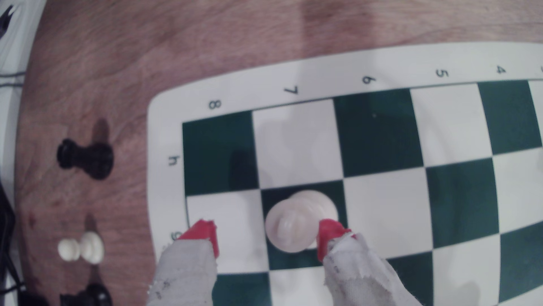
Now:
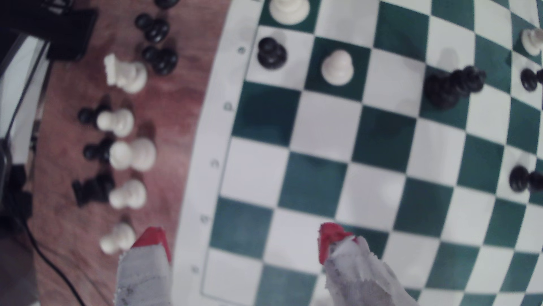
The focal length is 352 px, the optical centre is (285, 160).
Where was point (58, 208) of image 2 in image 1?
out of view
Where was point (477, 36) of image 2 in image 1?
[503, 237]
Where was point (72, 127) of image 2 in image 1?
out of view
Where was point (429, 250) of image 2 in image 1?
out of view
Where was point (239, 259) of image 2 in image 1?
out of view
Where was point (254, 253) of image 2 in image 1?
out of view
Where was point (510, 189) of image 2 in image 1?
out of view
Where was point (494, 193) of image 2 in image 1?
out of view
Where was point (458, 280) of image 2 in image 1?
out of view
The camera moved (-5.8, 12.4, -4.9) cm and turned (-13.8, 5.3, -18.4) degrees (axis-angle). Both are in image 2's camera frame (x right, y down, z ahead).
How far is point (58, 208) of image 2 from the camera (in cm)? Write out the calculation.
In image 1: out of view, so can't triangulate
Depth ≈ 23.2 cm
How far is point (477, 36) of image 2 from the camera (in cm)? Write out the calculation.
In image 1: (503, 237)
Lens distortion: too large to triangulate
Depth ≈ 20.1 cm
